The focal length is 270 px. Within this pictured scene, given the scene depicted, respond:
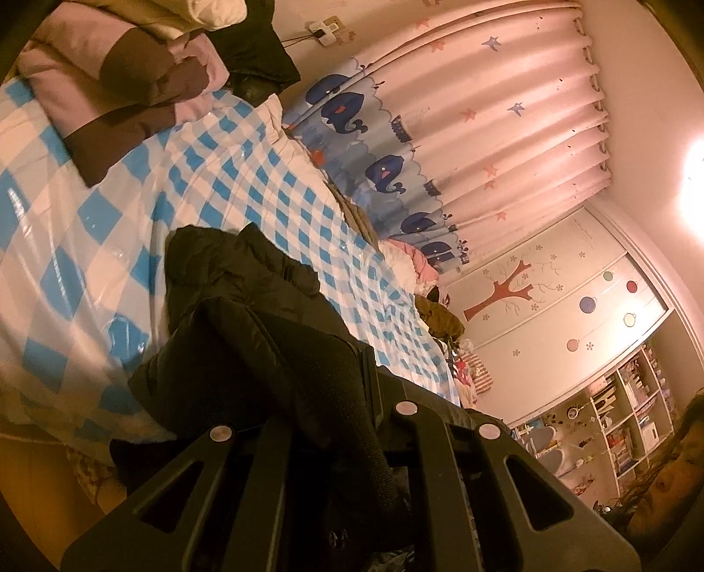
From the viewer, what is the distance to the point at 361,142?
1165 millimetres

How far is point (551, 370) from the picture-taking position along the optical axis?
1.401 metres

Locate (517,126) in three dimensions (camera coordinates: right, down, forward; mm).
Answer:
(947, -925, 1131)

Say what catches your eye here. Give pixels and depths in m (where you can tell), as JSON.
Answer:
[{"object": "black padded winter jacket", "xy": [246, 308]}, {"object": "whale-print curtain", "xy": [440, 132], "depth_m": 1.164}]

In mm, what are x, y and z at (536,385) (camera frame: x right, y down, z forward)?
(1216, 633, 1413)

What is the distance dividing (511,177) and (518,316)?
981 millimetres

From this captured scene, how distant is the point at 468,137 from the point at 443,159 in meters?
0.195

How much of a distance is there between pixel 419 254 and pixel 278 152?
1.234 meters

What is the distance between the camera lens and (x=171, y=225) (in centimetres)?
33.0

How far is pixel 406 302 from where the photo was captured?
1398 mm

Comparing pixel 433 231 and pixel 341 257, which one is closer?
pixel 341 257

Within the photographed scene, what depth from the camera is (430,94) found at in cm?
101.4

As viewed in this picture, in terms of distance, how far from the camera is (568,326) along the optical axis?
57.72 inches

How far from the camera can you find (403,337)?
118.3cm

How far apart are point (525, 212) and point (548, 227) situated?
47.9cm

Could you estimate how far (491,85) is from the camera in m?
0.971

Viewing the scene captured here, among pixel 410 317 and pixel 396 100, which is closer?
pixel 396 100

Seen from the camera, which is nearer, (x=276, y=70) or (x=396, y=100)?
(x=276, y=70)
